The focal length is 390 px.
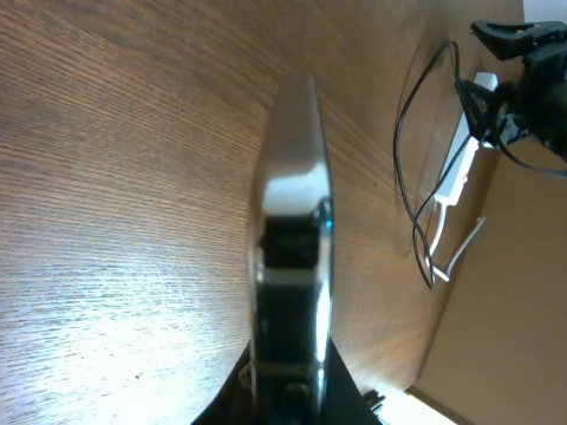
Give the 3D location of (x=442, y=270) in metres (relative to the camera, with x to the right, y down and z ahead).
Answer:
(0.315, 0.116, 0.744)

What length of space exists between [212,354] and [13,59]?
0.714 ft

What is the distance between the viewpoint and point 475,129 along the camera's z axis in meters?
0.42

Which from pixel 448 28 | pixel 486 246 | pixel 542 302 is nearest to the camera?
pixel 448 28

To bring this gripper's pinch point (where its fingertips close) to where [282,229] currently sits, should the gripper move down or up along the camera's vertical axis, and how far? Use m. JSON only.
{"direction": "up", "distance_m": 0.032}

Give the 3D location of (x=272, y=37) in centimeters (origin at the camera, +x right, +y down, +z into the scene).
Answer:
(-0.7, -11.0, 24.0)

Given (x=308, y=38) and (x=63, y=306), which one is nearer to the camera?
(x=63, y=306)

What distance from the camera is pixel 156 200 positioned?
8.30 inches

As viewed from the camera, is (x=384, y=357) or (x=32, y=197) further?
(x=384, y=357)

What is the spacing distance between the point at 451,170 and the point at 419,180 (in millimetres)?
96

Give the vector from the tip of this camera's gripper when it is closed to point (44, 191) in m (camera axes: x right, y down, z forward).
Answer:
(-0.105, -0.043, 0.073)

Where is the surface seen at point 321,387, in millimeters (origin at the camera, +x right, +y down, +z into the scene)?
(6, 28, 61)

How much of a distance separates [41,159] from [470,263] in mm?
876

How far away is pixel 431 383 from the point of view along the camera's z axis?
85.2cm

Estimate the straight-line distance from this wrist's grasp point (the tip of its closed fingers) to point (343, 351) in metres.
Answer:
0.41

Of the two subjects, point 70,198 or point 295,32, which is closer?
point 70,198

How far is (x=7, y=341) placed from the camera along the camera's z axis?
174mm

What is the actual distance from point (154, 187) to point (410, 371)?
750mm

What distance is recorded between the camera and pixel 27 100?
0.15m

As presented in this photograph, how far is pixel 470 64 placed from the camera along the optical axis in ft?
1.78

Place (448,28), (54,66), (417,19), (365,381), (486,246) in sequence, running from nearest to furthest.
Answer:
(54,66) < (417,19) < (448,28) < (365,381) < (486,246)

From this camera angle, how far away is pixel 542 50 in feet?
1.11

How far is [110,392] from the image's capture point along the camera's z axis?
223 millimetres

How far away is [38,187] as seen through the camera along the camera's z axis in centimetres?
16.5

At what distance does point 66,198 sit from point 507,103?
389 millimetres

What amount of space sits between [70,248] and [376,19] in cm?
29.1

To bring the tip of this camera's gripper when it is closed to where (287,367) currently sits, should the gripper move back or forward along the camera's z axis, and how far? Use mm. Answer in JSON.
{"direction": "back", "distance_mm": 37}
